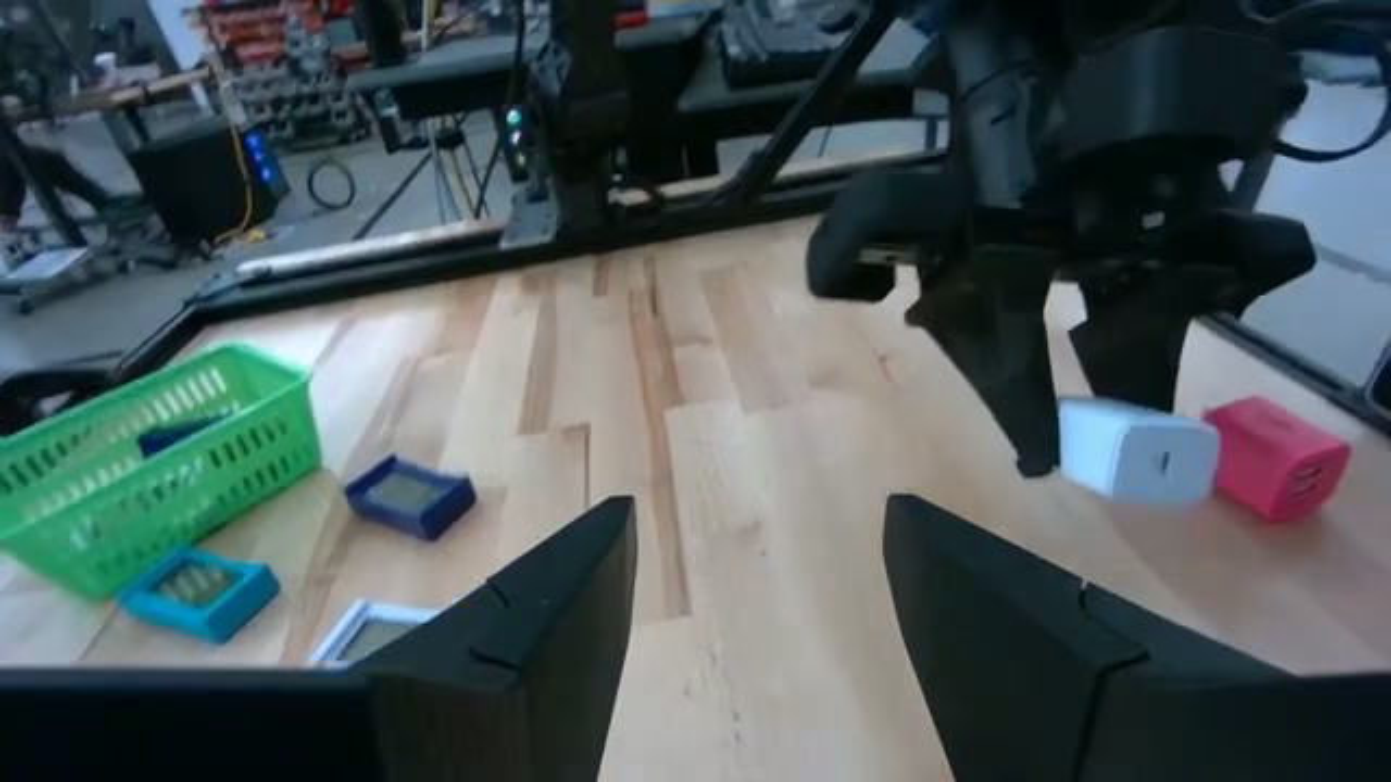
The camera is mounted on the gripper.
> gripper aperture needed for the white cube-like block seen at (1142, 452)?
0.030 m.
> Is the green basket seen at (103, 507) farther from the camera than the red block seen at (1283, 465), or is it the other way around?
The green basket.
